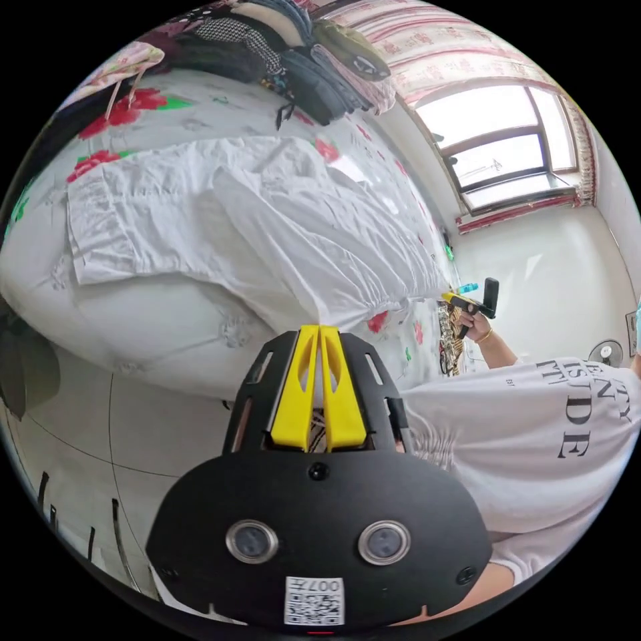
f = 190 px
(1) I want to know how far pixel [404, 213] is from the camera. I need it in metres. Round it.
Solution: 0.81 metres
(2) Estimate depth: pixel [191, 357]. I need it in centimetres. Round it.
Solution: 16 centimetres
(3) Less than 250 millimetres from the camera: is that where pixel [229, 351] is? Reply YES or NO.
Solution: YES
